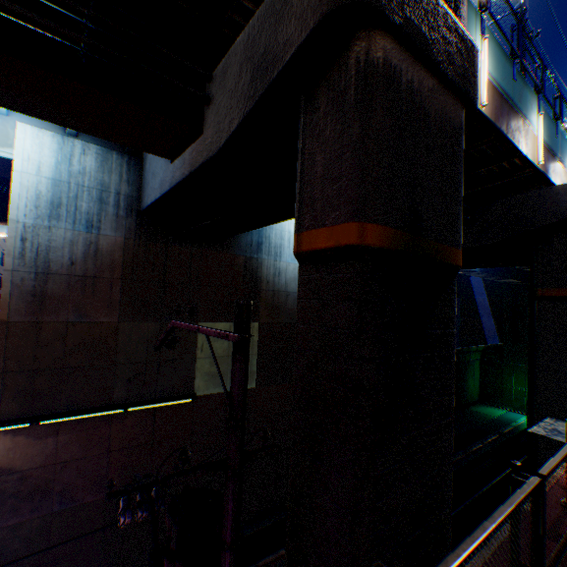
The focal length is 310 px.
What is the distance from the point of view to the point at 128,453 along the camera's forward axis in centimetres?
1102

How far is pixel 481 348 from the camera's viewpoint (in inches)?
1407

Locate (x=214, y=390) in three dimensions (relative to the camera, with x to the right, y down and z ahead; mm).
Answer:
(-2945, 4563, 13185)

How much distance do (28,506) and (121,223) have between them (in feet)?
30.6

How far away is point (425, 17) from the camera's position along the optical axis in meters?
5.18

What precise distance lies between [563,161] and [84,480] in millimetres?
22625

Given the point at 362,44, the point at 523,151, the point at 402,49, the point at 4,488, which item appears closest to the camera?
the point at 362,44

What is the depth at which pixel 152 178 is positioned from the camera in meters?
10.4

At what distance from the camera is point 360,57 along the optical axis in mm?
4538

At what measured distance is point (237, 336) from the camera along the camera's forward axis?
3.41 meters

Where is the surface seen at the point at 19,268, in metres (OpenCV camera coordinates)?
(-8.00, -0.43, 9.23)

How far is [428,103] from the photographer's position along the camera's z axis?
17.7 ft

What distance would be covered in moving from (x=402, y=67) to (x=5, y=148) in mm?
10976

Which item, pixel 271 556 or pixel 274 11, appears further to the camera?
pixel 271 556

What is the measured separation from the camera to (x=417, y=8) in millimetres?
5028

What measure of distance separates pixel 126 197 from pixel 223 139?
6.49m

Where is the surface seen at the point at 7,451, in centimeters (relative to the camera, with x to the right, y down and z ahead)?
(-818, 498, 895)

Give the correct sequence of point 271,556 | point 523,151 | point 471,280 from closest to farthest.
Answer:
point 523,151 → point 271,556 → point 471,280

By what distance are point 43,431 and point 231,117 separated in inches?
423

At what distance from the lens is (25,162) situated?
30.8 feet

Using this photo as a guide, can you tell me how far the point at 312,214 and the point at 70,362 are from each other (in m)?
9.67

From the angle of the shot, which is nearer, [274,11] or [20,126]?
[274,11]

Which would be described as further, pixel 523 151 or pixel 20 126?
pixel 523 151
